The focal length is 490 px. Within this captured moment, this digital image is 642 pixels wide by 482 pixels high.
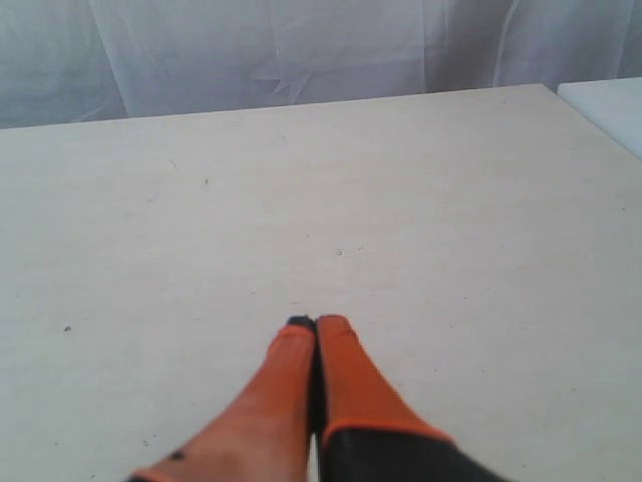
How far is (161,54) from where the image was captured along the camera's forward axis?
72.3cm

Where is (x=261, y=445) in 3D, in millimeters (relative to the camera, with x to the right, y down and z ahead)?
(-8, 30, 66)

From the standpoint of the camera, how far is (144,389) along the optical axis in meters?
0.315

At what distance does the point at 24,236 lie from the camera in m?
0.453

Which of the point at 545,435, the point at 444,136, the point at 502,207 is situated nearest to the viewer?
the point at 545,435

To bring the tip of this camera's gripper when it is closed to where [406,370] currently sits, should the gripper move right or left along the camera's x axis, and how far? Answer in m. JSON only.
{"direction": "right", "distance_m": 0.056}

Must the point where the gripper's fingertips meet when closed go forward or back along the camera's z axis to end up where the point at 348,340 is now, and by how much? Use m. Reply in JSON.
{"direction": "back", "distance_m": 0.021}

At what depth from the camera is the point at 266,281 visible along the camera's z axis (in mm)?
388

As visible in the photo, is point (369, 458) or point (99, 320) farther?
point (99, 320)

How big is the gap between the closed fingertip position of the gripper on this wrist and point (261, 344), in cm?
22.8

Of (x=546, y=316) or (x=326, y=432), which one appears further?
(x=546, y=316)

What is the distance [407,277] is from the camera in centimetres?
38.4

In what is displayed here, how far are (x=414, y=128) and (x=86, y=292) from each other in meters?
0.395

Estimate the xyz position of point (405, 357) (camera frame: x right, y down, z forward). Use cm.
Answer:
(5.6, 9.0, 32.4)

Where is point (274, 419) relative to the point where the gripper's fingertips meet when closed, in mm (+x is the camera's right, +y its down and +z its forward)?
(-6, -2, -46)

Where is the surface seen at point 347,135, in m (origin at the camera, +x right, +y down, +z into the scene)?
(0.033, -0.101, 0.586)

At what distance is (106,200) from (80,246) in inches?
2.91

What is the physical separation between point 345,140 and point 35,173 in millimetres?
346

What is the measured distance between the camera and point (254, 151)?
0.566 metres

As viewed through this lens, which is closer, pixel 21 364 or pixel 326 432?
pixel 326 432

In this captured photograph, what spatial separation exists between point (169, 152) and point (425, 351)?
0.385 meters

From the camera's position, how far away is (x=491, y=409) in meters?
0.291

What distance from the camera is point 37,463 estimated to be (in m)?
0.279

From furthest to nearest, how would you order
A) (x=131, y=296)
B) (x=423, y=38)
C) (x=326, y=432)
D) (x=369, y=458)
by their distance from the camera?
(x=423, y=38) → (x=131, y=296) → (x=326, y=432) → (x=369, y=458)

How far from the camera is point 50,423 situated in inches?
11.78

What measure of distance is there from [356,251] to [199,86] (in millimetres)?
462

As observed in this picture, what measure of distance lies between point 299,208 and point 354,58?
358 millimetres
